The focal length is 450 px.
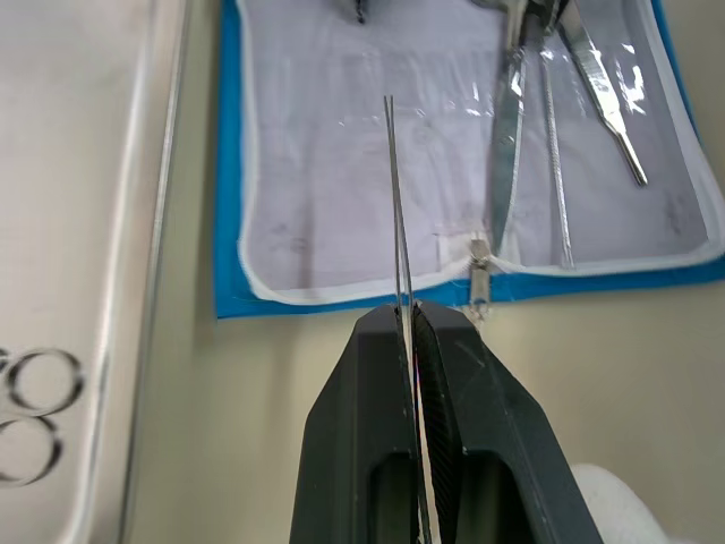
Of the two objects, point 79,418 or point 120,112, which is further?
point 120,112

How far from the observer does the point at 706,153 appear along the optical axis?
0.166 m

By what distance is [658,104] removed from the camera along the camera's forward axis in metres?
0.166

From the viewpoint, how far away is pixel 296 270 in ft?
0.482

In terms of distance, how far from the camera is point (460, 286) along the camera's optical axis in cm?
15.2

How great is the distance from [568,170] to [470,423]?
129mm

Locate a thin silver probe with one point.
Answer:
(397, 215)

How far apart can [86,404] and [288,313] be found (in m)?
0.075

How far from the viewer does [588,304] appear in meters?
0.152

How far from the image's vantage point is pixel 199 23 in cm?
18.8

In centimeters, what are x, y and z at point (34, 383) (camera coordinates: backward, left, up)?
(-15.3, 11.5, -3.9)

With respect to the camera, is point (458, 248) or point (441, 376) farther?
point (458, 248)

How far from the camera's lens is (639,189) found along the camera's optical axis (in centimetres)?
15.8

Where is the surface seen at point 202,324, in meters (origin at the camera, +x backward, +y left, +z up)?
(-0.154, 0.056, -0.018)

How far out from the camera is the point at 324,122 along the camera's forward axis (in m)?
0.170

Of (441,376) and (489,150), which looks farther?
(489,150)

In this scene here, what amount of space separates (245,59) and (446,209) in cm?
10.1

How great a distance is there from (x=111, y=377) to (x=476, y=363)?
0.131 m
